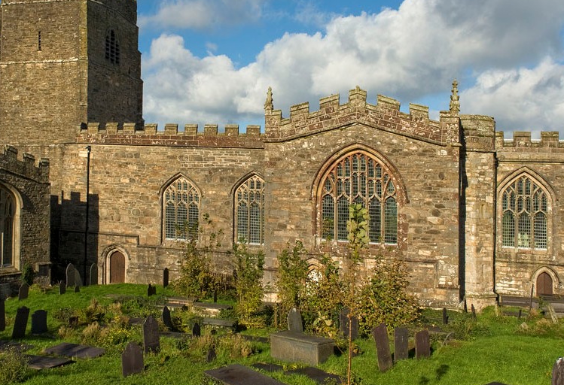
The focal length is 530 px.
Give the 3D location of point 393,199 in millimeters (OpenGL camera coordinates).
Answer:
(3768, -232, -18643)

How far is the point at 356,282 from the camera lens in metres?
17.8

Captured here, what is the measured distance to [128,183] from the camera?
24.4 m

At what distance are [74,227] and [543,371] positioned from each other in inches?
798

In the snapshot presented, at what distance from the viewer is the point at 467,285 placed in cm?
2018

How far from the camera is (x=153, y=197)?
2408 cm

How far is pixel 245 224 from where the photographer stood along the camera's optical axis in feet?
76.2

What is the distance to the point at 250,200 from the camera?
909 inches

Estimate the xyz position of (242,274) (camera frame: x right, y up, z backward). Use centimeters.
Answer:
(-141, -286, -1864)

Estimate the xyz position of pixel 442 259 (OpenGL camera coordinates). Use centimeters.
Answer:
(512, -213, -1775)

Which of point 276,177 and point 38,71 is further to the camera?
point 38,71

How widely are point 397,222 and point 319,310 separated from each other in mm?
5325

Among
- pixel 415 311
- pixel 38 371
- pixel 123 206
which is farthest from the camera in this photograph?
pixel 123 206

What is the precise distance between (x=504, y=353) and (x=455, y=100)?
823 centimetres

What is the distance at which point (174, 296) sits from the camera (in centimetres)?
2019

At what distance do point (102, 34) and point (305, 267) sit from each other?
1993 centimetres

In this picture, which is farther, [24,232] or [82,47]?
[82,47]

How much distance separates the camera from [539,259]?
2220 centimetres

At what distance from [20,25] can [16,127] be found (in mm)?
5662

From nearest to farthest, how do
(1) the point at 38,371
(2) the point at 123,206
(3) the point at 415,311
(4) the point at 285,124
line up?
(1) the point at 38,371, (3) the point at 415,311, (4) the point at 285,124, (2) the point at 123,206

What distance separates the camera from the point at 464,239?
19610 millimetres

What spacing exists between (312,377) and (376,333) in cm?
169
